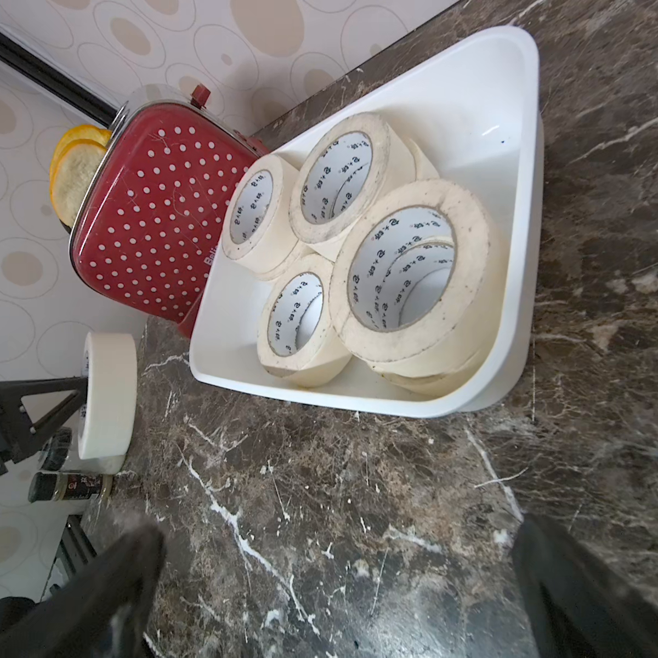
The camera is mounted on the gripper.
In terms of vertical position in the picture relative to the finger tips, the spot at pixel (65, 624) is further down.
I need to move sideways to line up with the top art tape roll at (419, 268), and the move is 6 cm right.
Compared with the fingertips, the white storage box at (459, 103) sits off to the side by 9 cm right.
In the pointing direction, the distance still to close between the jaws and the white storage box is 28 cm.
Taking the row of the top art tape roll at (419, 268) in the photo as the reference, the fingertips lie below it.
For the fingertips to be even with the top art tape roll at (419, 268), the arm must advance 22 cm.
